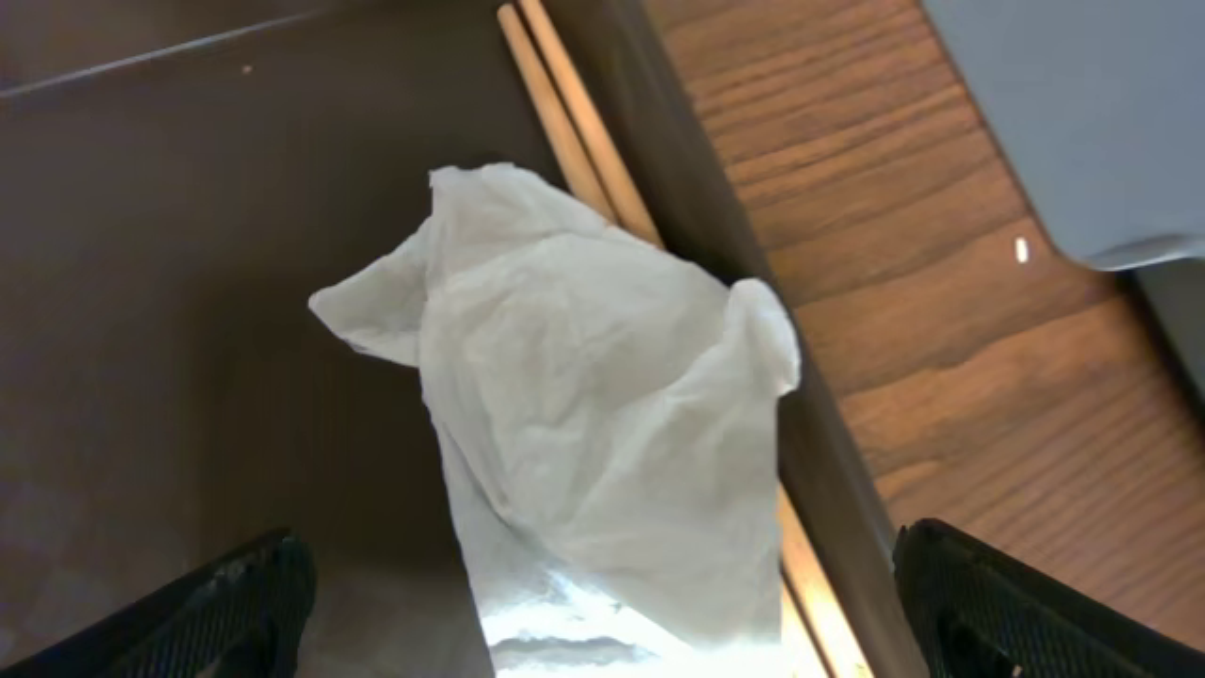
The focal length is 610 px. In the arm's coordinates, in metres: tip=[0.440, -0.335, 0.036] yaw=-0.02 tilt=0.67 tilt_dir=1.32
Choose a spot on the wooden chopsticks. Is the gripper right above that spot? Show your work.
Wooden chopsticks: pixel (563, 113)
Going straight down, the gripper lands at: (592, 546)
Offset right in the picture ≈ -0.005 m
Offset up in the picture ≈ 0.092 m
Picture right, in the arm's axes = (cos(yaw), sin(yaw)) = (cos(-0.02), sin(-0.02)) = (1.000, -0.020)
Picture up, in the arm's axes = (-sin(yaw), cos(yaw)) = (0.020, 1.000)
Move = offset right × picture right + offset up × picture up = -0.005 × (1.000, -0.020) + 0.092 × (0.020, 1.000) = (-0.003, 0.092) m
Goal = tip + move = (0.440, -0.335) + (-0.003, 0.092) = (0.437, -0.243) m
Distance to move = √((-0.003)² + 0.092²) = 0.092 m
Lined up (within 0.02 m)? 0.092 ≥ 0.02, so no
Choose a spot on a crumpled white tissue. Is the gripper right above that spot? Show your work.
Crumpled white tissue: pixel (586, 415)
Going straight down, the gripper lands at: (592, 546)
Offset right in the picture ≈ 0.000 m
Offset up in the picture ≈ 0.023 m
Picture right, in the arm's axes = (cos(yaw), sin(yaw)) = (cos(-0.02), sin(-0.02)) = (1.000, -0.020)
Picture up, in the arm's axes = (-sin(yaw), cos(yaw)) = (0.020, 1.000)
Move = offset right × picture right + offset up × picture up = 0.000 × (1.000, -0.020) + 0.023 × (0.020, 1.000) = (0.000, 0.023) m
Goal = tip + move = (0.440, -0.335) + (0.000, 0.023) = (0.440, -0.312) m
Distance to move = √(0.000² + 0.023²) = 0.023 m
Lined up (within 0.02 m)? 0.023 ≥ 0.02, so no
